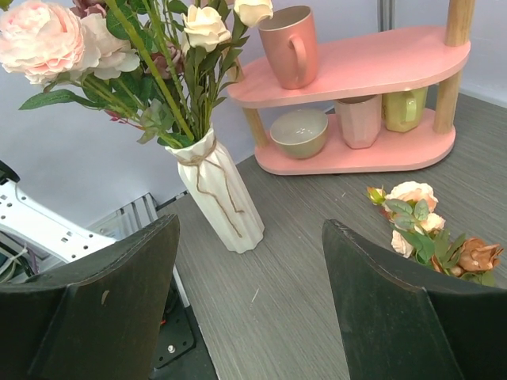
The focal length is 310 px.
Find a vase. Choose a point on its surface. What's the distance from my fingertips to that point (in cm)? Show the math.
Where the fingertips would meet: at (248, 227), depth: about 14.9 cm
Vase: at (238, 226), depth: about 49.9 cm
Ahead = object depth - fingertip depth = 49.9 - 14.9 = 35.0 cm
Right of the fingertips: about -2.4 cm
Down from the fingertips: about 4.0 cm
Distance = sqrt(ahead^2 + right^2 + down^2) = sqrt(35.0^2 + (-2.4)^2 + 4.0^2) = 35.3 cm
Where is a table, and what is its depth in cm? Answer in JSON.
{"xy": [262, 293], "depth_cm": 48.9}
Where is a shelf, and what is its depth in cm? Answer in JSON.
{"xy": [356, 59], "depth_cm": 50.8}
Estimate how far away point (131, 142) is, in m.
0.68
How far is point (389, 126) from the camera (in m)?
0.59
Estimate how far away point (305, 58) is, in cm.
43.5
